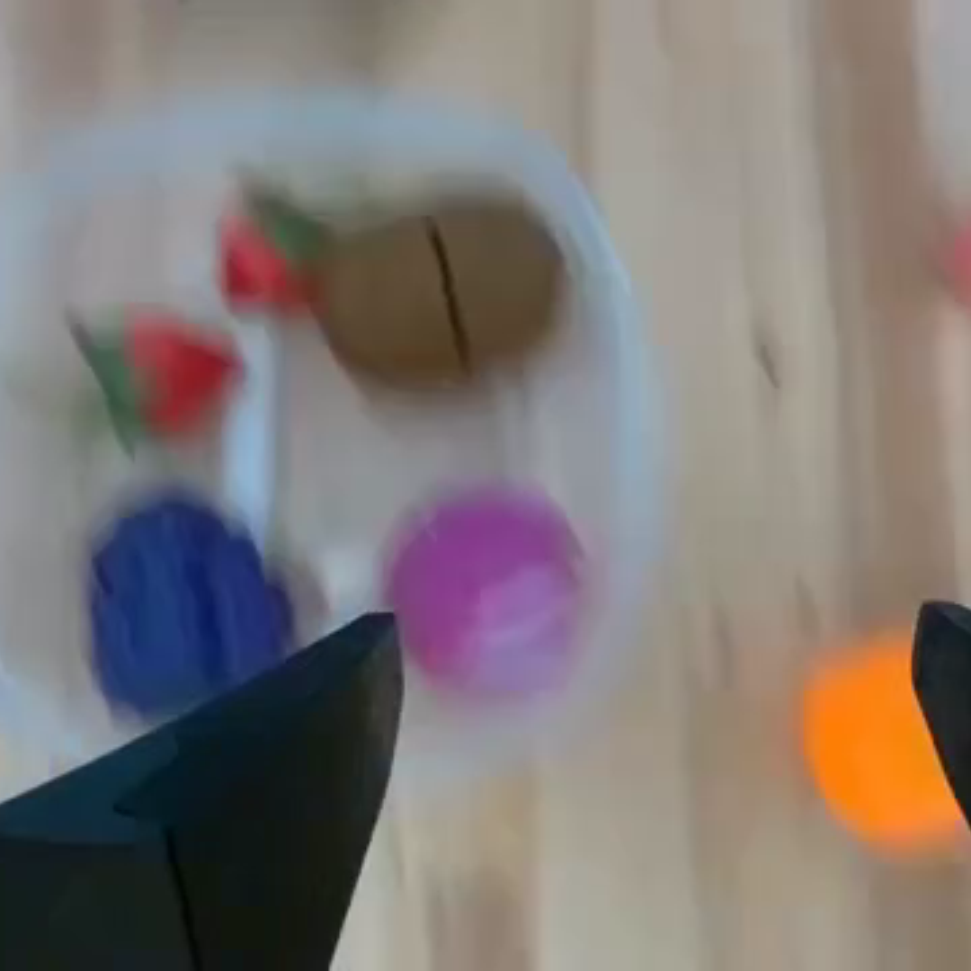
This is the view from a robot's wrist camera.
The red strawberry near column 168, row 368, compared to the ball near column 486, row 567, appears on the left side in the image.
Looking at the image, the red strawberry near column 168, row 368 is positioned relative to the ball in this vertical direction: up.
